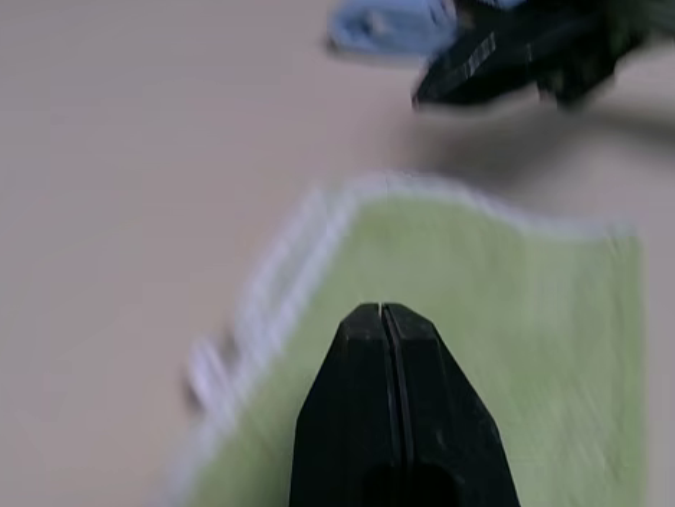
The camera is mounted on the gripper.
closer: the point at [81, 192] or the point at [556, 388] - The point at [556, 388].
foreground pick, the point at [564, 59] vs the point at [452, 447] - The point at [452, 447].
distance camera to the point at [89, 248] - 0.260 metres.
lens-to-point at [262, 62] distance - 0.405 metres.
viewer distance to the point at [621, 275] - 0.250 metres.
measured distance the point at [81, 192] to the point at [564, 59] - 0.241 metres.
